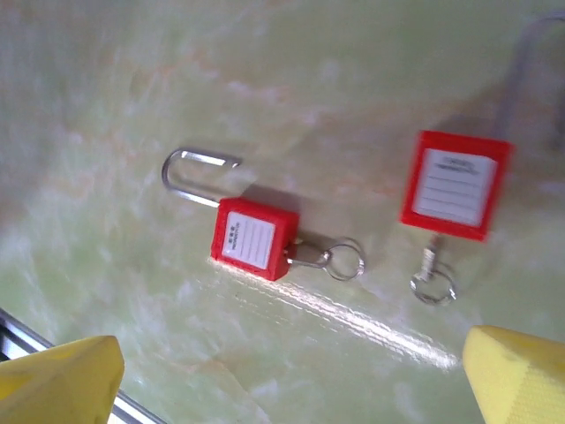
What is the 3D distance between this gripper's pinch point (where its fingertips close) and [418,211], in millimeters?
98

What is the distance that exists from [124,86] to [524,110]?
0.250m

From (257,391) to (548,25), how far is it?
0.846 feet

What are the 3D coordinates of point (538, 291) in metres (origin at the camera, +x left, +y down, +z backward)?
(-0.122, 0.038, -0.163)

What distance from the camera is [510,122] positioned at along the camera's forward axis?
0.160 metres

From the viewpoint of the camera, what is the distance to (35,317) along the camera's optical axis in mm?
320

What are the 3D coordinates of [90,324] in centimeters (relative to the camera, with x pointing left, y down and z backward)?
(16.6, 9.5, -29.0)

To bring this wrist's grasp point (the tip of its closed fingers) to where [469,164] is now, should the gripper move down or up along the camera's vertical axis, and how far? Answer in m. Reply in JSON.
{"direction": "up", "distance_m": 0.058}

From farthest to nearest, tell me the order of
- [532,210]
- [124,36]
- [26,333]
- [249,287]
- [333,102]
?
[26,333] > [124,36] > [249,287] > [333,102] > [532,210]

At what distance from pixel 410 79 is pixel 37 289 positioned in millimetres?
353

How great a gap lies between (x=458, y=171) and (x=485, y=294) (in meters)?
0.067

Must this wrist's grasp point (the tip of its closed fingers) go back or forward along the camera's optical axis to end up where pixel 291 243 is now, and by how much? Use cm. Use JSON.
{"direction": "forward", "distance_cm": 11.1}

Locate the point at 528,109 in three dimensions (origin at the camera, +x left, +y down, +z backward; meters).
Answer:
(-0.112, -0.048, -0.157)

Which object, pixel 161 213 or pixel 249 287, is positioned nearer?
pixel 249 287

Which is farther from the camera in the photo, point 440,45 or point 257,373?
point 257,373

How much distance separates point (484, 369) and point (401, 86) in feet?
0.460

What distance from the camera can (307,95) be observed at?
0.647 feet

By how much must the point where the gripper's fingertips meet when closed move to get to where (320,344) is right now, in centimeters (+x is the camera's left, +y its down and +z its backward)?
(-2.0, 4.4, -11.6)

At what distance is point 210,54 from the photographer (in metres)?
0.219

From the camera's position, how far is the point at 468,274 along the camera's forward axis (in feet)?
0.571

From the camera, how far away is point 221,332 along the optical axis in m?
0.238

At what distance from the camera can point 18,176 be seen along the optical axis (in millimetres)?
308

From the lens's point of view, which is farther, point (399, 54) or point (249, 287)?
point (249, 287)

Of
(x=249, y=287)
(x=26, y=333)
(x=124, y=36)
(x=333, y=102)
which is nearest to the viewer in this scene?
(x=333, y=102)

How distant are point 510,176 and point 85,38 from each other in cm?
30.1

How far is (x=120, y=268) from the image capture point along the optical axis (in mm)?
269

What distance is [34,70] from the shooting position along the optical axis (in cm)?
28.6
